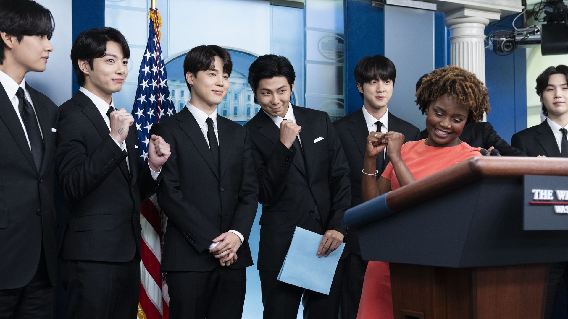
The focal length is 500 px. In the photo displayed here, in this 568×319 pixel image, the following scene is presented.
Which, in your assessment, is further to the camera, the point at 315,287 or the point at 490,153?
the point at 315,287

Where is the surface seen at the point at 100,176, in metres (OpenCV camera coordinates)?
(-0.75, 0.07, 2.06)

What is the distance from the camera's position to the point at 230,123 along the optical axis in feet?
8.79

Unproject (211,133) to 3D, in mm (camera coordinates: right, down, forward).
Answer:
(-367, -129, 2545)

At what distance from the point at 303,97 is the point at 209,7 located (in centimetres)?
109

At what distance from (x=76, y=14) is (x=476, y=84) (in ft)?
8.53

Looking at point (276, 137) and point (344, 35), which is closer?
point (276, 137)

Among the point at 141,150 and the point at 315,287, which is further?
the point at 141,150

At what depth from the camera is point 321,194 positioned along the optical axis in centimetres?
274

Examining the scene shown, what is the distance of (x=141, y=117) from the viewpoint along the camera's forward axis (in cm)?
314

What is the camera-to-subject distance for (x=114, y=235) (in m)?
2.19

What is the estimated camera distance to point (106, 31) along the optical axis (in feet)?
8.02

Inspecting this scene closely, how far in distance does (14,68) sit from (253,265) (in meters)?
2.74

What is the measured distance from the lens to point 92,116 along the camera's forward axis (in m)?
2.27

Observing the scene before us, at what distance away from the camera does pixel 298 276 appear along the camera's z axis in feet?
8.27

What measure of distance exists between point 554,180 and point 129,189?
1.84m

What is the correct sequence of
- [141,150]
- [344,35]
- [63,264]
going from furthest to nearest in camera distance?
[344,35] → [141,150] → [63,264]

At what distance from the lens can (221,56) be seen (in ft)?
8.86

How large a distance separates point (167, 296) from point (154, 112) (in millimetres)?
1143

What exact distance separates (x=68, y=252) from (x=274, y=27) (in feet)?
8.92

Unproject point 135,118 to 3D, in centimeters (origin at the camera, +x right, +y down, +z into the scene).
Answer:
(-92, -25, 312)

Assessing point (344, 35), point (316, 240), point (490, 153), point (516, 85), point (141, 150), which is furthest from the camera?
point (516, 85)

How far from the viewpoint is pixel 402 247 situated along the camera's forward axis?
3.61 feet
